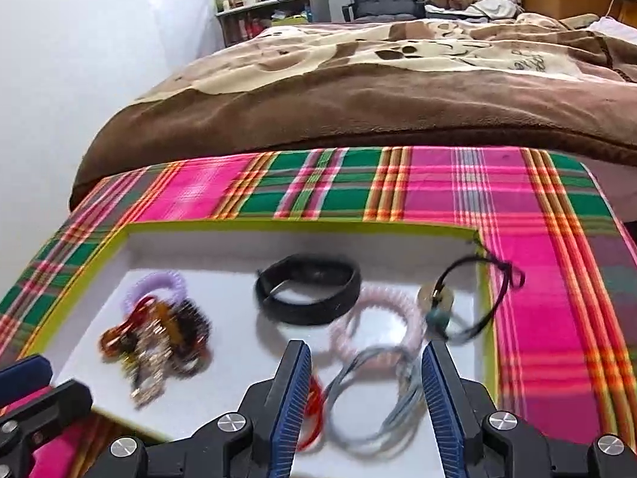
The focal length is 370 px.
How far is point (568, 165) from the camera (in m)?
0.318
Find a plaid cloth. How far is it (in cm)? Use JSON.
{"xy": [591, 364], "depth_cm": 16.8}
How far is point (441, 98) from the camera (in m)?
0.649
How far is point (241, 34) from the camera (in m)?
2.265
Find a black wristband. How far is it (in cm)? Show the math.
Location: (304, 269)
Edge pixels: (254, 290), (359, 290)
Size in the image = 359 - 254 = 105 px
Real size ≈ 6.0 cm
Distance = focal length * real size / size in the image = 370 * 6.0 / 105 = 21.1 cm
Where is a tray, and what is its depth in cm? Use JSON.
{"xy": [221, 258], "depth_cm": 26.3}
